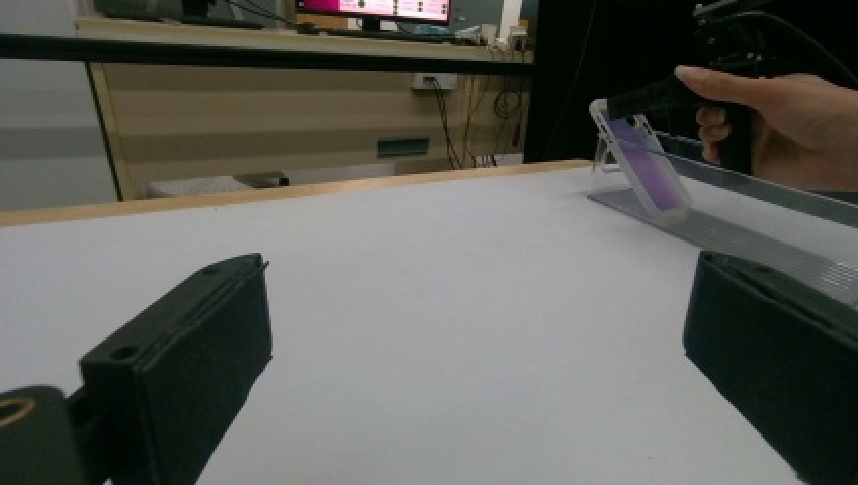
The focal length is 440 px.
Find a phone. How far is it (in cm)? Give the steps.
Position in the image: (632, 146)
Opposite edges: (618, 119), (678, 220)
Span in pixels = sqrt((678 - 618)**2 + (220 - 119)**2) = 117 px
Real span ~ 12.6 cm
Distance from the camera = focal length * real span / span in pixels = 440 * 12.6 / 117 = 47.4 cm
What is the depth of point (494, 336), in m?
0.26
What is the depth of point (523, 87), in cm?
177.7
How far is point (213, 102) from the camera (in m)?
1.28
